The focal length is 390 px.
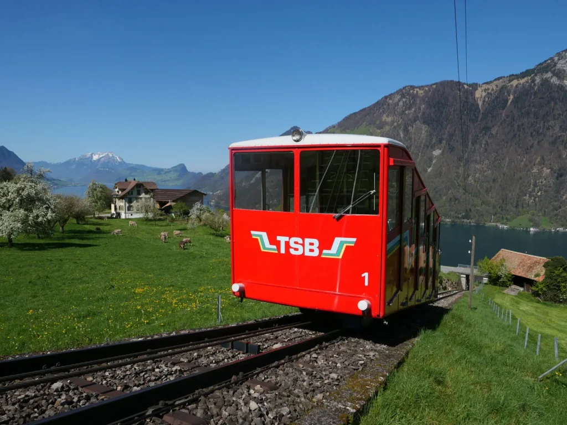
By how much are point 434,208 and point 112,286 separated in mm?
15302

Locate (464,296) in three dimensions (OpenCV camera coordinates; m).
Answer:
(15.34, 7.12, 33.03)

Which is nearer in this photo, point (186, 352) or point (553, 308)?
point (186, 352)

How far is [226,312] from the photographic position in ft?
39.9

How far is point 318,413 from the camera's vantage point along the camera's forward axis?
408 cm

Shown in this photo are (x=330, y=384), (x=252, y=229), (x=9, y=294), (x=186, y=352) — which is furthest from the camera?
(x=9, y=294)

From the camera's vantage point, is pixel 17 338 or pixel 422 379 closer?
pixel 422 379

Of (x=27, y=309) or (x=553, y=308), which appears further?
(x=553, y=308)

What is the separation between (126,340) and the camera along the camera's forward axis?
23.0 ft

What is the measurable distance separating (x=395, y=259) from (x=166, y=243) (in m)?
36.5

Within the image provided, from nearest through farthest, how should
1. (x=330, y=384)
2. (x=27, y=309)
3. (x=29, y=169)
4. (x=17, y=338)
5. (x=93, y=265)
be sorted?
(x=330, y=384), (x=17, y=338), (x=27, y=309), (x=93, y=265), (x=29, y=169)

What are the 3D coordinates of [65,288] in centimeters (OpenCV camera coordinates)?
(-1051, 366, 1873)

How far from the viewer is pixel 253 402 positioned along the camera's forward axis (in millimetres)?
4195

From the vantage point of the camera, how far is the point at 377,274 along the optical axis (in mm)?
6348

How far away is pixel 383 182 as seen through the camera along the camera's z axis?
628 centimetres

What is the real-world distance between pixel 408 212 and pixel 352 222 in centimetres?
178

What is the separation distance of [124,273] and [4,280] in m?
5.86

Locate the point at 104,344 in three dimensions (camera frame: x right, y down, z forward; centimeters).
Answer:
(-279, 206, 609)

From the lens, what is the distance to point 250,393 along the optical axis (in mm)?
4504

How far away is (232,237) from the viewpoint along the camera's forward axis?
308 inches

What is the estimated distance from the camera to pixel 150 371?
16.9 ft

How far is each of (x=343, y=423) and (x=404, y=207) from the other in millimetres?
4359

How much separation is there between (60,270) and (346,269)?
73.6 ft
